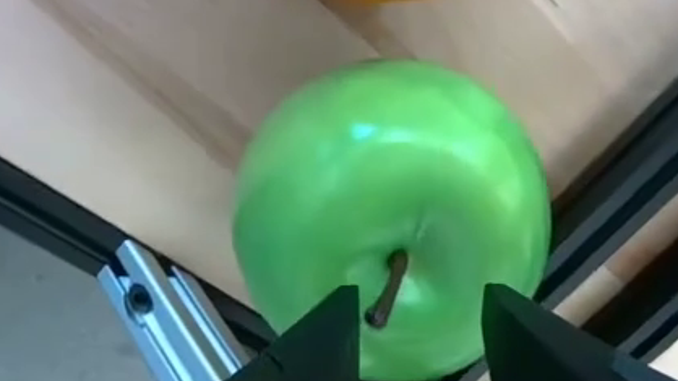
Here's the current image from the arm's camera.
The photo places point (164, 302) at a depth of 166 millimeters.
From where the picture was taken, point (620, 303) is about 201 millimeters away.
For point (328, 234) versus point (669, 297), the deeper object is point (669, 297).
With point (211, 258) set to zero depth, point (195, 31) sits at -29 millimeters.
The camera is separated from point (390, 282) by 117 millimeters.
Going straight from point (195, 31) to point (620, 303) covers 182 millimeters.
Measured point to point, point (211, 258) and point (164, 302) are 27 millimeters apart.
